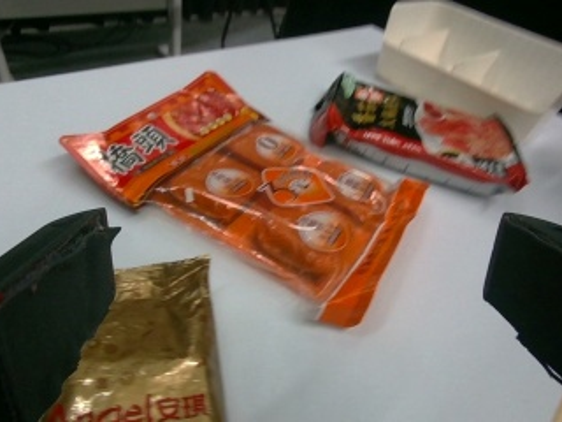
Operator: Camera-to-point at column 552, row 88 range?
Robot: Estimated at 0.506 meters.
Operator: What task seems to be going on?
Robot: Picking up packaged goods
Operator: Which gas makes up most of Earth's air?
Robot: Nitrogen
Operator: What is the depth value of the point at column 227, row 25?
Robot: Depth: 2.075 meters.
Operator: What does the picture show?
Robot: A gold packet, an orange and red packet with Chinese writing, and a black and red package lie on a white table near a pale divided tray, with dark gripper fingers at the sides.
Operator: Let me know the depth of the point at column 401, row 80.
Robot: I'd estimate 0.521 meters.
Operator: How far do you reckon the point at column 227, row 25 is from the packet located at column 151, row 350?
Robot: Looks like 2.195 meters.
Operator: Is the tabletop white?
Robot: Yes, it's white.
